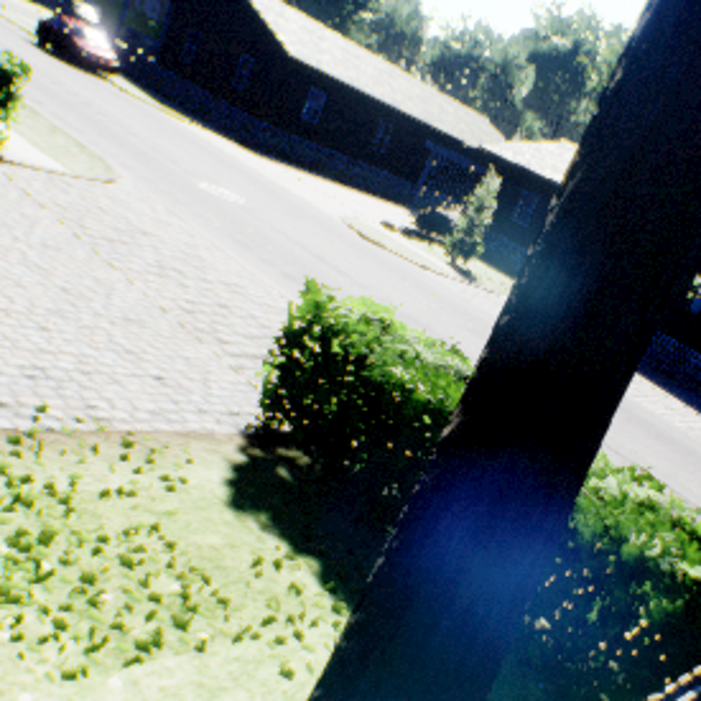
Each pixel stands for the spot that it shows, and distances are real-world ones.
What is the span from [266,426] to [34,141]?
42.5 ft

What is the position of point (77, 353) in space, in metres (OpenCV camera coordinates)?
(-2.90, 0.07, 9.77)

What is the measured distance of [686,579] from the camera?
608 centimetres

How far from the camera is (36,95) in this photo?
87.6 feet

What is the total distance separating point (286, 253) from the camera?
1963cm

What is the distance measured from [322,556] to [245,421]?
103 inches

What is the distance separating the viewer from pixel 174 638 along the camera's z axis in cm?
576

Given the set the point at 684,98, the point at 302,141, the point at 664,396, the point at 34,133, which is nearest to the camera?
the point at 684,98

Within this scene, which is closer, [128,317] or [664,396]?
[128,317]

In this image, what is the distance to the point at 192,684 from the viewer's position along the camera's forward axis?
5396 millimetres

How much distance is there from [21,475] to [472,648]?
4.76m

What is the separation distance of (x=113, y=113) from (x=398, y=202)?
17493mm

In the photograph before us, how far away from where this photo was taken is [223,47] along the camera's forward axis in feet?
146

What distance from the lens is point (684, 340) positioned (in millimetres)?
30618

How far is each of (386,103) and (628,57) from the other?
42.9 metres

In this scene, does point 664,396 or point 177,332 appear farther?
point 664,396

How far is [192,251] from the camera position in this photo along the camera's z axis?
1601 cm

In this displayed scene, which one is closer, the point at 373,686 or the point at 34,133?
the point at 373,686

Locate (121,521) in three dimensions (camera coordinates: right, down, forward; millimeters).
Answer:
(-1759, 1385, 6902)

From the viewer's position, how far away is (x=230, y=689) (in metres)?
5.45

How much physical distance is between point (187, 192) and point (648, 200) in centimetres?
1996

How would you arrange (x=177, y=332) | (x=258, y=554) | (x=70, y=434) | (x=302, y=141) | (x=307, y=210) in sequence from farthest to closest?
(x=302, y=141) → (x=307, y=210) → (x=177, y=332) → (x=70, y=434) → (x=258, y=554)

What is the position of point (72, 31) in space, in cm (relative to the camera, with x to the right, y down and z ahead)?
(-1166, -1382, 3981)
